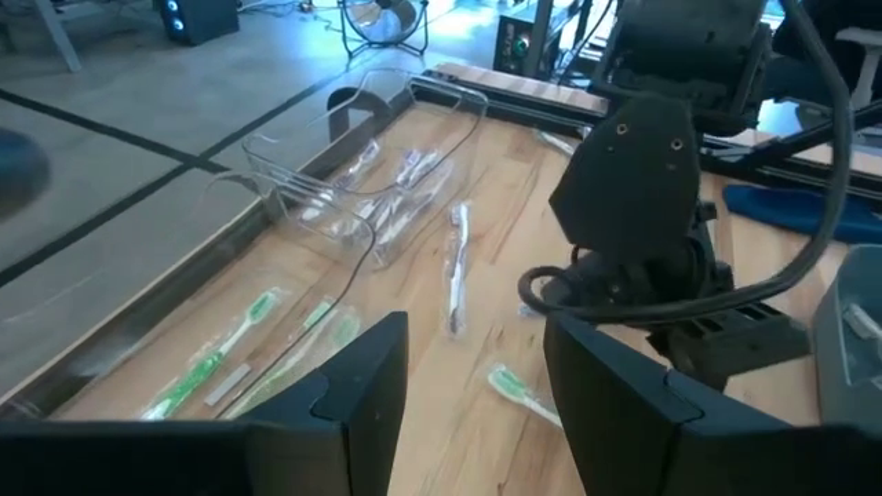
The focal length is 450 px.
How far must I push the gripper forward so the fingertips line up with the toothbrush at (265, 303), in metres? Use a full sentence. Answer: The fingertips would draw even with the toothbrush at (265, 303) after a forward move of 0.263 metres.
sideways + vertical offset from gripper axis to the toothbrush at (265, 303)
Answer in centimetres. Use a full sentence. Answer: To line the gripper up with the toothbrush at (265, 303) in its own frame, it should move 17.2 centimetres to the left and 12.5 centimetres down.
